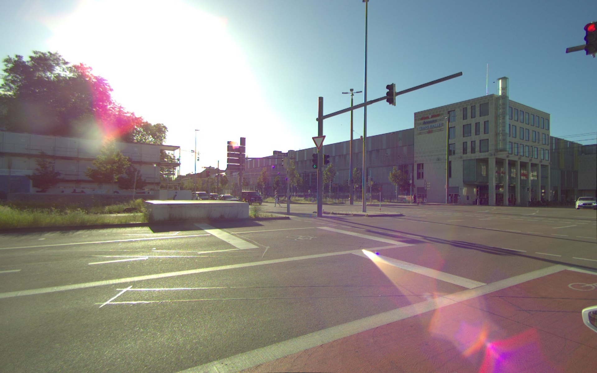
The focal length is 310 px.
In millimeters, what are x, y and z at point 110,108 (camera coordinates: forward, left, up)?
(49149, 30495, 12378)

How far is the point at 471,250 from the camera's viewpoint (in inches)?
291

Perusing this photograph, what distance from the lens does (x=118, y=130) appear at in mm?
50110

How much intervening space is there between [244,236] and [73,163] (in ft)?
140

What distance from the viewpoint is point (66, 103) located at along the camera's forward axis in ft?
148

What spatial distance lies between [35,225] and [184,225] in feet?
14.5

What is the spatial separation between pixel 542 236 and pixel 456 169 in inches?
2412

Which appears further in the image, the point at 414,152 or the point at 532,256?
the point at 414,152

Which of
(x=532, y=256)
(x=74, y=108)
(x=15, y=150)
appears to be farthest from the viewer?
(x=74, y=108)

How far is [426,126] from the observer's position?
71.4 m

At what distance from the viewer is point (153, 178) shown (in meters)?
45.6

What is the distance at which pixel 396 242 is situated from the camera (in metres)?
8.48

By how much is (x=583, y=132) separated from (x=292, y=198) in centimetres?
3524

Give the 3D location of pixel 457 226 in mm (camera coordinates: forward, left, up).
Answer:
(12377, -6345, -1454)

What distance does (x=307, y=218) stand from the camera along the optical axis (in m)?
13.8

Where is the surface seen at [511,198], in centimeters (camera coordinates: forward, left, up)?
(6565, -4530, -192)

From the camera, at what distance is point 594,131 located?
1045 inches

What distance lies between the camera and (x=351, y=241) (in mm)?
8466

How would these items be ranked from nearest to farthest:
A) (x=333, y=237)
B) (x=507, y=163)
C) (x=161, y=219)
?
1. (x=333, y=237)
2. (x=161, y=219)
3. (x=507, y=163)

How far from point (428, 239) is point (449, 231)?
2.27 m

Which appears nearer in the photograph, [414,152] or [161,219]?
[161,219]

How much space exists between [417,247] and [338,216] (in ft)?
25.6

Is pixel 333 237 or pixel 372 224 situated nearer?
pixel 333 237
